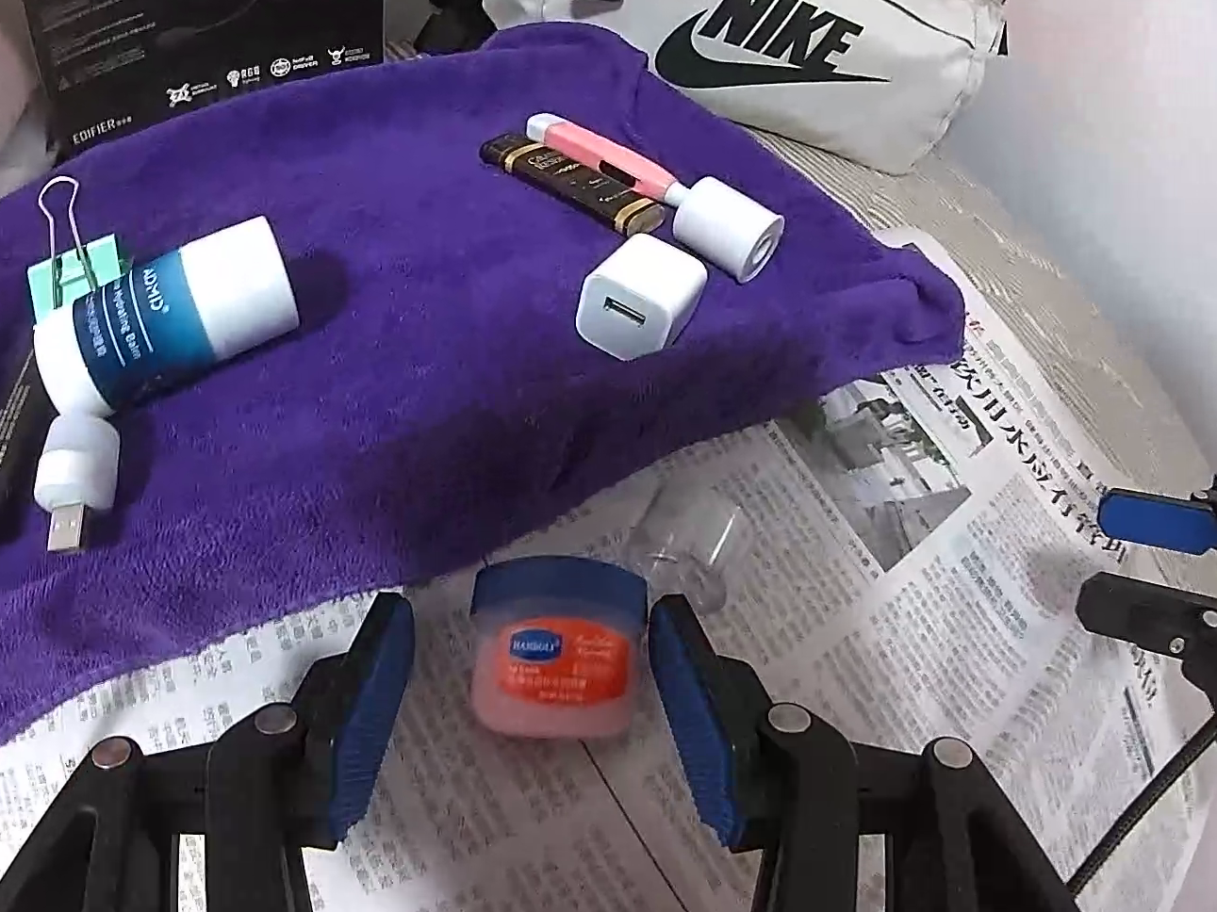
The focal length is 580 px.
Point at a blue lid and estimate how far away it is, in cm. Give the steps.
Position in the image: (589, 581)
Endpoints: (475, 580), (646, 594)
Span in pixels = sqrt((646 - 475)^2 + (594 - 580)^2) = 172 px
Actual span: about 3.5 cm
Distance from the camera = focal length * actual span / span in pixels = 580 * 3.5 / 172 = 11.8 cm
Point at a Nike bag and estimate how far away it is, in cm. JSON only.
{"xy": [783, 16], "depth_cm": 22.6}
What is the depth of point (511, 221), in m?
0.201
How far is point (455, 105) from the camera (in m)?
0.234
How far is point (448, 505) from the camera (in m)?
0.114
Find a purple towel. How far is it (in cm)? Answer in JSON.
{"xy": [485, 263], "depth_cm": 18.6}
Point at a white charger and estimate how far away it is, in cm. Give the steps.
Position in the image: (636, 301)
Endpoints: (592, 272), (684, 324)
Span in pixels = sqrt((684 - 592)^2 + (324 - 272)^2) = 106 px
Actual span: about 2.9 cm
Distance from the camera = focal length * actual span / span in pixels = 580 * 2.9 / 106 = 15.9 cm
